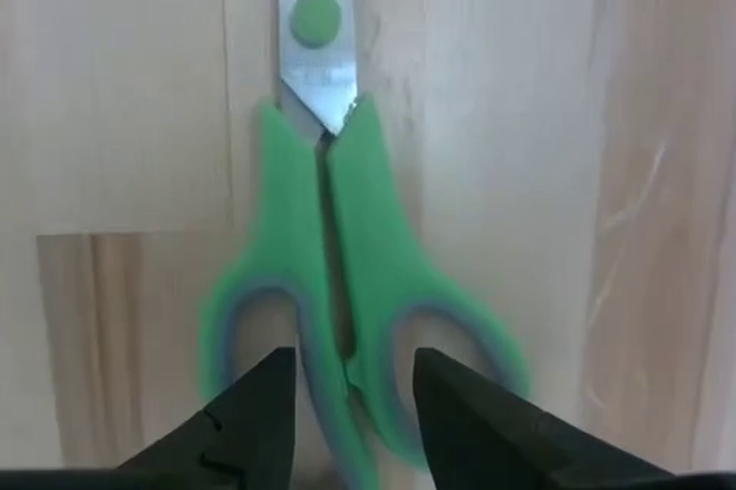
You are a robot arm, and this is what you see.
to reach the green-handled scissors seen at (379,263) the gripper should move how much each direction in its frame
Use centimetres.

0.6 to the right, 1.9 up, 1.4 forward

